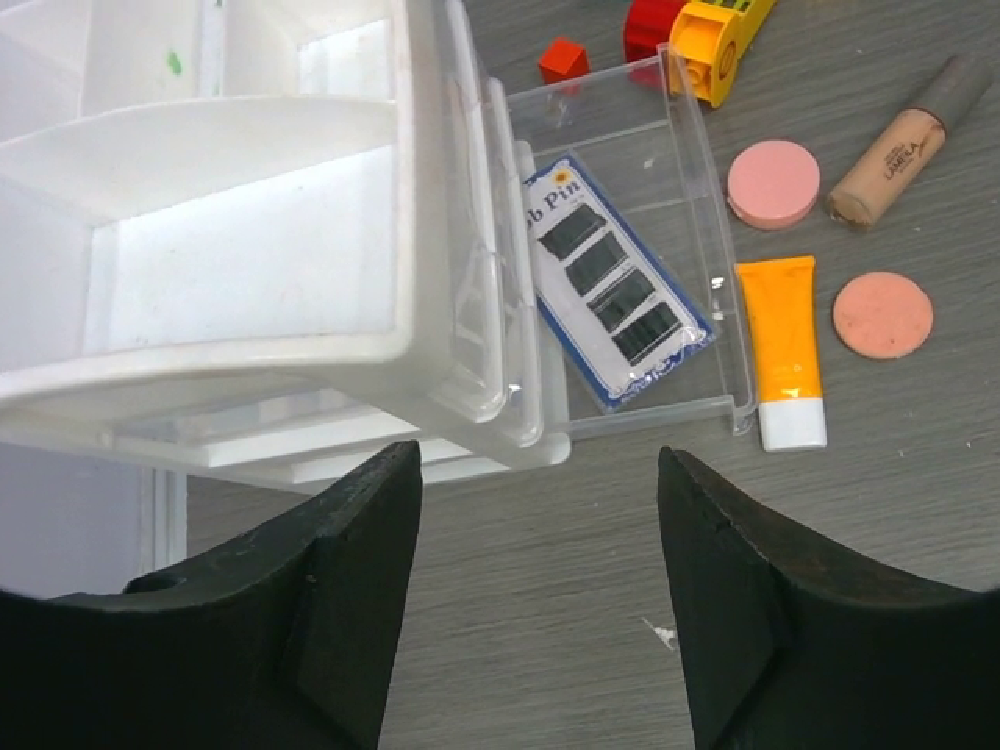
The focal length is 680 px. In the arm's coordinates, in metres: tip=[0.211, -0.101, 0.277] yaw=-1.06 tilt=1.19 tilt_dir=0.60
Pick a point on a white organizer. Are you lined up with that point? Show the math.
White organizer: pixel (214, 285)
Going straight down, the gripper lands at: (646, 542)
Error right in the image ≈ -0.144 m
Error up in the image ≈ 0.086 m
Image right, in the arm's axes = (cos(yaw), sin(yaw)) = (cos(-1.06), sin(-1.06)) = (0.489, -0.872)
Image up, in the arm's axes = (-sin(yaw), cos(yaw)) = (0.872, 0.489)
Move = error right × image right + error up × image up = -0.144 × (0.489, -0.872) + 0.086 × (0.872, 0.489) = (0.005, 0.168) m
New position = tip + move = (0.211, -0.101) + (0.005, 0.168) = (0.216, 0.067) m
Length of the move = √(0.005² + 0.168²) = 0.168 m
Lined up (within 0.02 m)? 0.168 ≥ 0.02, so no
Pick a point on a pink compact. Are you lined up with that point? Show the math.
Pink compact: pixel (775, 171)
Going straight down, the gripper lands at: (646, 542)
Error right in the image ≈ 0.093 m
Error up in the image ≈ 0.219 m
Image right, in the arm's axes = (cos(yaw), sin(yaw)) = (cos(-1.06), sin(-1.06)) = (0.489, -0.872)
Image up, in the arm's axes = (-sin(yaw), cos(yaw)) = (0.872, 0.489)
Move = error right × image right + error up × image up = 0.093 × (0.489, -0.872) + 0.219 × (0.872, 0.489) = (0.236, 0.026) m
New position = tip + move = (0.211, -0.101) + (0.236, 0.026) = (0.447, -0.075) m
Length of the move = √(0.236² + 0.026²) = 0.237 m
Lined up (within 0.02 m)? 0.237 ≥ 0.02, so no
